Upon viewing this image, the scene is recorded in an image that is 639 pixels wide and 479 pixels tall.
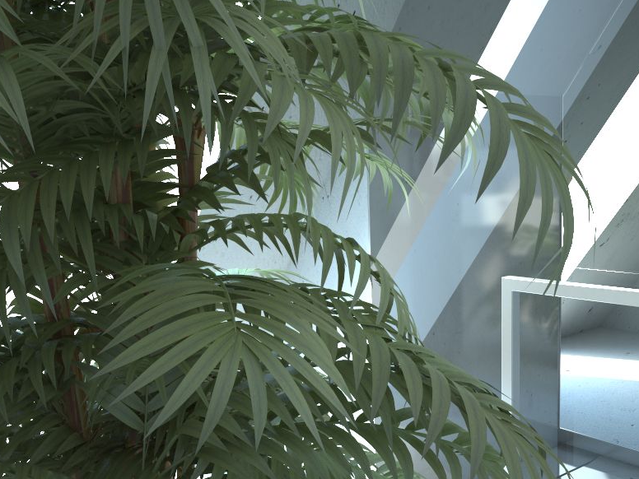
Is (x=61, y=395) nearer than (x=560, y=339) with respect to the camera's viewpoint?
Yes

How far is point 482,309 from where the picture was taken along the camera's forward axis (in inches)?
76.3

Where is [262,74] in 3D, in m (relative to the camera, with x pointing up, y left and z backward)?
(0.12, 0.04, -0.54)

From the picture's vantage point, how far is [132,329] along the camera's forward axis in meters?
0.47

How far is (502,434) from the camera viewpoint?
592mm

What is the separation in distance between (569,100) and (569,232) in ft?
4.10

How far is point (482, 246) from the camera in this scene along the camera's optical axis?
1.92m

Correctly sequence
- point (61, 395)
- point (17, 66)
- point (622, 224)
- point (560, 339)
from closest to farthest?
point (17, 66) → point (61, 395) → point (622, 224) → point (560, 339)

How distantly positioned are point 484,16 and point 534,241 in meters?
0.57

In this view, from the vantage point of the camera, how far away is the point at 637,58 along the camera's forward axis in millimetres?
1571

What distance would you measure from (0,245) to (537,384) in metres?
1.42

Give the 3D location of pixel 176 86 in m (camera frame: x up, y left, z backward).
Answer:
(0.15, 0.14, -0.73)

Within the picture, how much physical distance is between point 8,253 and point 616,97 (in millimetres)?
1381

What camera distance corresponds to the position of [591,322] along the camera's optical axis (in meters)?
1.70

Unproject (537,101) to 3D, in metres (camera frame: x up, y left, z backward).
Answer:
(0.32, -0.51, -1.76)

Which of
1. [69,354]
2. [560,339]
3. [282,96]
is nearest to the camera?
[282,96]

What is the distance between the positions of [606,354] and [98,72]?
1.53 meters

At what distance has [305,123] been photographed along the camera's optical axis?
51 centimetres

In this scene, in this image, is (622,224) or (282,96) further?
(622,224)

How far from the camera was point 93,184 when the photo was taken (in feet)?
2.20

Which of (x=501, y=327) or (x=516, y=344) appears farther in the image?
(x=501, y=327)

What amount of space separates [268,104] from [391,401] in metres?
0.30

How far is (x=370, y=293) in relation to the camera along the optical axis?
227cm
